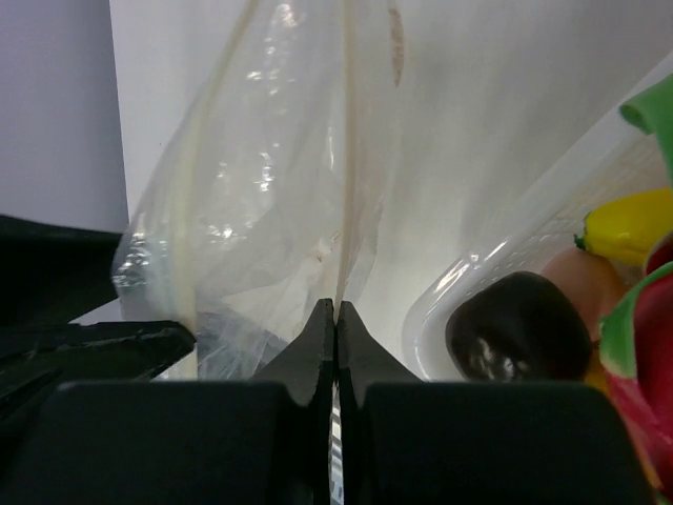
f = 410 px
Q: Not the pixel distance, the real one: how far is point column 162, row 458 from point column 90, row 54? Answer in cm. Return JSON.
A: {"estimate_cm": 66}
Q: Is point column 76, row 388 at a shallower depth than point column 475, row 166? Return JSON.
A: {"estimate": true}
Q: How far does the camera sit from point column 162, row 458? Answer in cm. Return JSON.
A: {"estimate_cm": 3}
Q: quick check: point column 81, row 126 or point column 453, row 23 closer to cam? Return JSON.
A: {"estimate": "point column 453, row 23"}
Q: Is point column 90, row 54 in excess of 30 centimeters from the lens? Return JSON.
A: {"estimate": true}
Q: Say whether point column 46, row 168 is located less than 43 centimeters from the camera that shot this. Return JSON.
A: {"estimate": false}
